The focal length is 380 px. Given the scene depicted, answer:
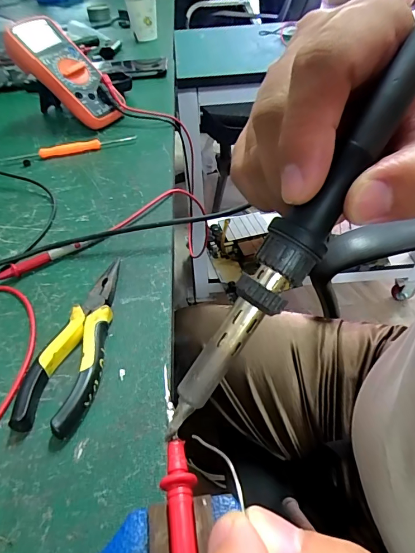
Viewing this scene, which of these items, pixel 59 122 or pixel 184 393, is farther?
pixel 59 122

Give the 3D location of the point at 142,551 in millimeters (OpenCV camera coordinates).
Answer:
(-21, 87, 121)

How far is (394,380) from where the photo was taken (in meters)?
0.319

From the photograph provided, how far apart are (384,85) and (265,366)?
1.367ft

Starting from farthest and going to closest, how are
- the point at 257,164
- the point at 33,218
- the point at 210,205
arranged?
the point at 210,205 > the point at 33,218 > the point at 257,164

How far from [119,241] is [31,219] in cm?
11.2

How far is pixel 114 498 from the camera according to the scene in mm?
216

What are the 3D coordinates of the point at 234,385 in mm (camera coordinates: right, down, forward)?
(37, 148, 522)

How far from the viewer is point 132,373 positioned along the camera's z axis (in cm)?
27.2

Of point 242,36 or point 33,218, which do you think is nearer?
point 33,218

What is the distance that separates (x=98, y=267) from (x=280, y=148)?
25.8 cm

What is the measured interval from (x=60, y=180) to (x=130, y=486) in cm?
36.5

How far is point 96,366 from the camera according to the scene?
265mm

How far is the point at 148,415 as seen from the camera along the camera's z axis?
248 mm

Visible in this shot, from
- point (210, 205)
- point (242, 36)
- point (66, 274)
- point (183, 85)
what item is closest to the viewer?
point (66, 274)

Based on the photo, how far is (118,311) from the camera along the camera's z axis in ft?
1.028

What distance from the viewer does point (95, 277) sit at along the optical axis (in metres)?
0.345

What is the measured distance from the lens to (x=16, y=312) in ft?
1.042

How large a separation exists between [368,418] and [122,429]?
0.218 metres

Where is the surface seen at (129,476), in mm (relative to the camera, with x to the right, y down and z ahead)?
(-46, 117, 224)

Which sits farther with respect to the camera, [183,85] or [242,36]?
[242,36]

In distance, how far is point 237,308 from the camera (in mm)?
140

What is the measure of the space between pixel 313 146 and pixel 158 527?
0.131 meters
